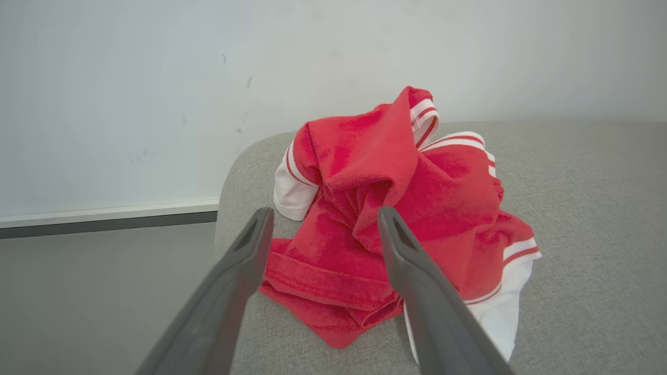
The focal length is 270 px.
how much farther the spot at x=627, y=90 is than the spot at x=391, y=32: 10.5 centimetres.
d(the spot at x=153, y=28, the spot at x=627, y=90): 87.8 centimetres.
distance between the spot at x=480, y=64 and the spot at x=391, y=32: 17.4 centimetres.
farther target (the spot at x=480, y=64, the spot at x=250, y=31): The spot at x=480, y=64.
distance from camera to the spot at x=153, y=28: 37.3 centimetres.
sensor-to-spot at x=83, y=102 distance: 42.6 centimetres.
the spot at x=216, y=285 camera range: 7.3 centimetres.
